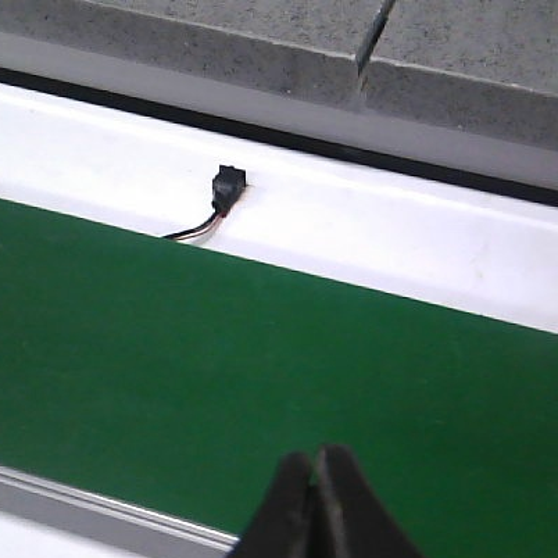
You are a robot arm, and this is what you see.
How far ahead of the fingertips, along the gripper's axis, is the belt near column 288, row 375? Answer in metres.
0.206 m
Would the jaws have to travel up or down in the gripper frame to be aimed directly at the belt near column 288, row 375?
Down
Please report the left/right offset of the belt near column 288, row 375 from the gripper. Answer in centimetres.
Left: 1.5 cm
